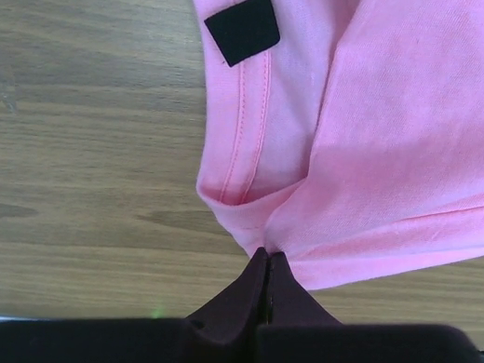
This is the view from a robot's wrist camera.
* **lateral correction for the pink cloth seen at (401,137):** 5.0 centimeters to the right.
* **fingertips to the pink cloth seen at (401,137) along approach axis:** 2.7 centimeters.
